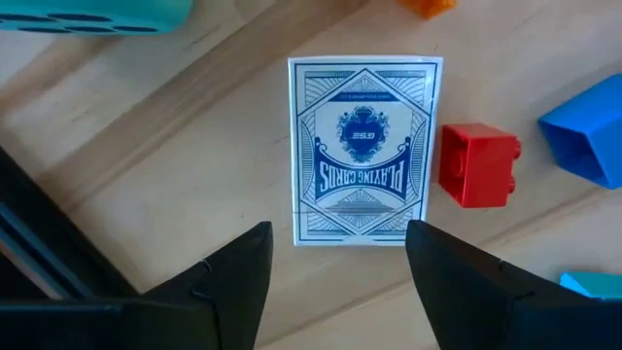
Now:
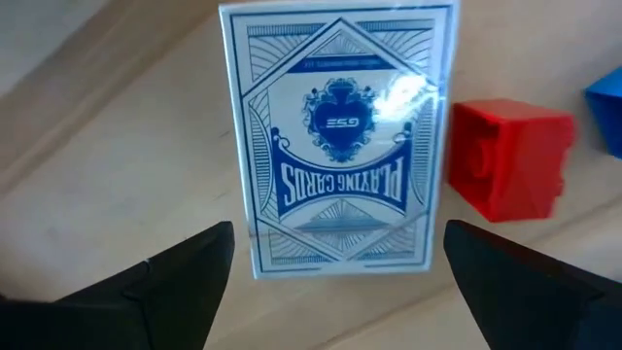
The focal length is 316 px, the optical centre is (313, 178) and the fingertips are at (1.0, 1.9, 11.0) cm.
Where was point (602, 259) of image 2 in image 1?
[553, 250]
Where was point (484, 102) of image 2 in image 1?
[461, 125]
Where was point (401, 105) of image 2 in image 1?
[404, 125]
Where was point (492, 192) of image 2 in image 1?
[464, 187]
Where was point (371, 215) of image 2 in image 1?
[380, 201]
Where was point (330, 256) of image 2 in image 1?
[350, 230]
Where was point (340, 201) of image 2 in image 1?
[359, 190]
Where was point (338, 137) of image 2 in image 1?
[360, 145]
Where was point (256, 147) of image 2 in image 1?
[304, 149]
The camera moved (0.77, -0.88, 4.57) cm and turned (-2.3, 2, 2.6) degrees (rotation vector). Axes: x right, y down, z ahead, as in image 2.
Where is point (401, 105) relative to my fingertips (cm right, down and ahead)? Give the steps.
Same point in image 1: (404, 125)
Lens distortion: small
Without the rotation = (404, 125) rotated by (2.3, -2, -2.6) degrees = (390, 109)
Disparity in x = 390 - 401 = -11 px
Pixels from centre = 390 - 313 = 77 px
Depth = (focal length * move right - pixels from centre * move ahead) / disparity = (316 * 0.77 - 77 * 4.57) / (-11) = (243.32 - 351.89) / (-11) = -108.57 / (-11) = 9.9 cm
Right of the camera = (x - centre x) * depth / focal length = (401 - 313) * 9.9 / 316 = 2.8 cm
Down from the camera = (y - centre y) * depth / focal length = (105 - 178) * 9.9 / 316 = -2.3 cm
From the fingertips = (right, down, depth) - fingertips = (2.8, -2.3, 9.9) - (1.0, 1.9, 11.0) = (1.8, -4.2, -1.1) cm
Between the fingers? no
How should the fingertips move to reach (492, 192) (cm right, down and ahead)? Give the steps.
Same point in image 1: (464, 187)
Lens distortion: small
Without the rotation = (464, 187) rotated by (2.3, -2, -2.6) degrees = (451, 168)
Disparity in x = 451 - 492 = -41 px
Pixels from centre = 451 - 313 = 138 px
Depth = (focal length * move right - pixels from centre * move ahead) / disparity = (316 * 0.77 - 138 * 4.57) / (-41) = (243.32 - 630.66) / (-41) = -387.34 / (-41) = 9.4 cm
Right of the camera = (x - centre x) * depth / focal length = (492 - 313) * 9.4 / 316 = 5.3 cm
Down from the camera = (y - centre y) * depth / focal length = (192 - 178) * 9.4 / 316 = 0.4 cm
From the fingertips = (right, down, depth) - fingertips = (5.3, 0.4, 9.4) - (1.0, 1.9, 11.0) = (4.3, -1.5, -1.6) cm
Between the fingers? no
